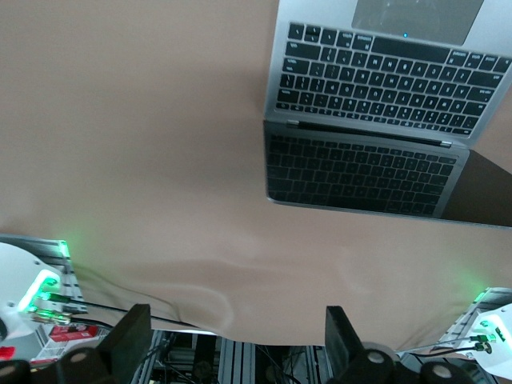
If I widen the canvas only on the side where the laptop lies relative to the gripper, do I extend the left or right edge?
right

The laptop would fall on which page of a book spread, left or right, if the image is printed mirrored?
left

